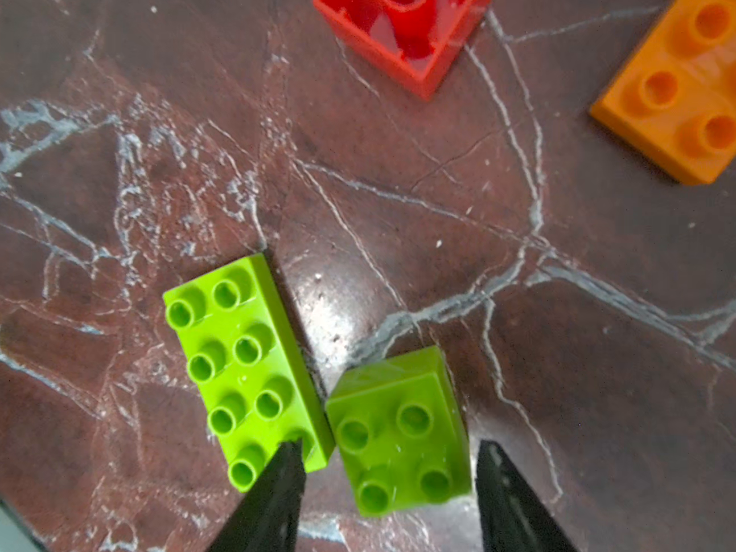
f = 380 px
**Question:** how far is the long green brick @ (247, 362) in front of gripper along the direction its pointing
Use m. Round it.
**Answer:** Something like 0.02 m.

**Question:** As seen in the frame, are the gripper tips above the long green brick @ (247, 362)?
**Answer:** No.

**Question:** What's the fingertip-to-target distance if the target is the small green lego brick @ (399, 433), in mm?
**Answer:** It's 6 mm.

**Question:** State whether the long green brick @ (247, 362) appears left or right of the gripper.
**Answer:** Left, as far as I can tell.

